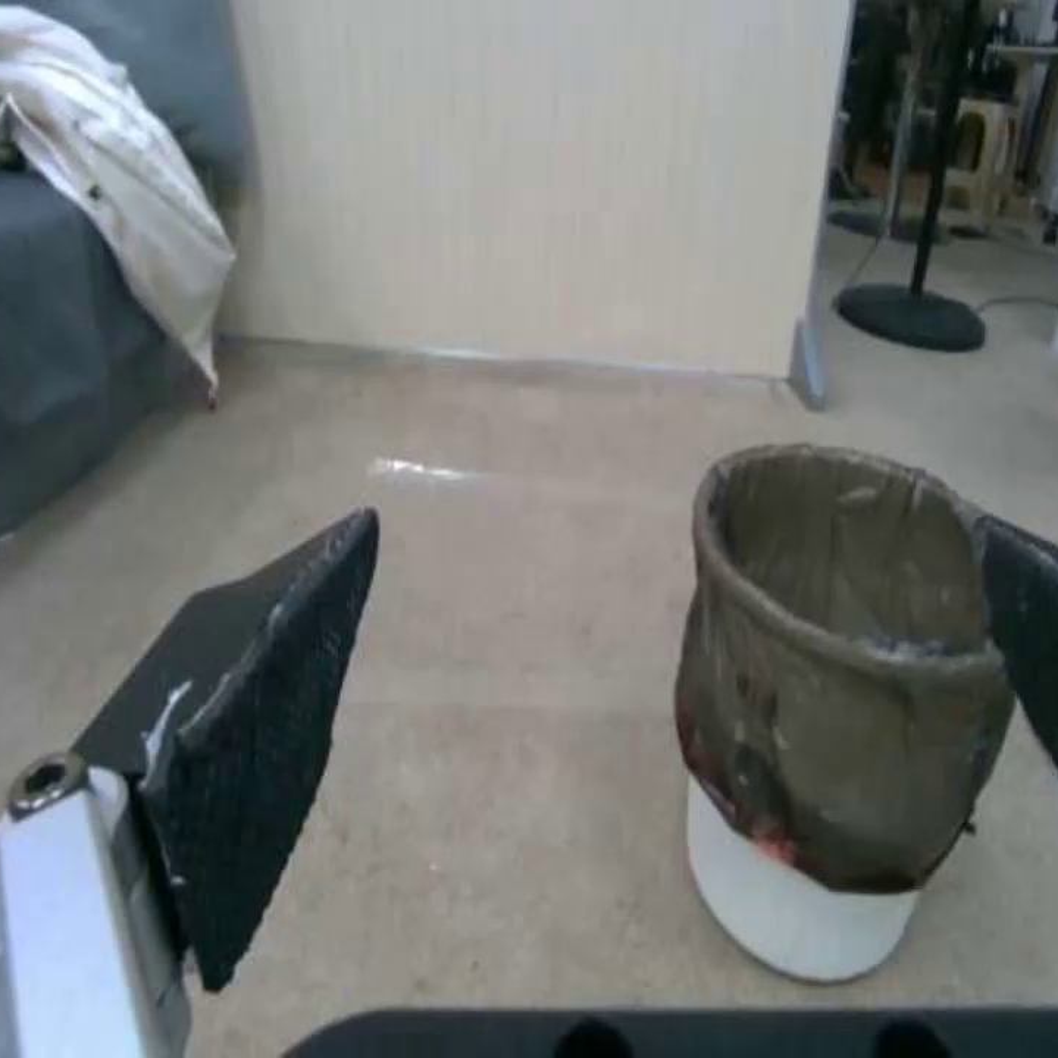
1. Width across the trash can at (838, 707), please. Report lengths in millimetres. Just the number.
220
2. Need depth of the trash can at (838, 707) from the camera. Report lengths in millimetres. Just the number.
444
